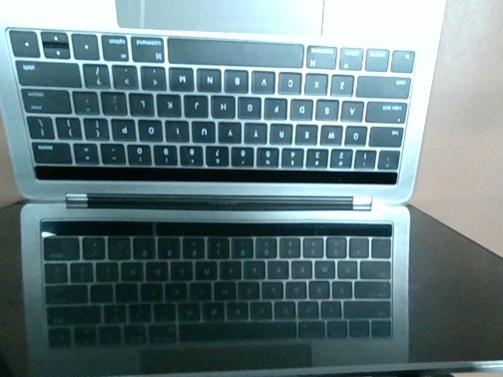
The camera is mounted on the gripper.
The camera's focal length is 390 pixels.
### Is the laptop at (214, 106) on the left or right of the gripper as seen in the photo?
left

### To get the laptop at (214, 106) straight ahead of the gripper, up or down in its camera view?
up

### Looking down the gripper's axis, how far ahead of the tips is the laptop at (214, 106)? No need to be exact.
around 5 in

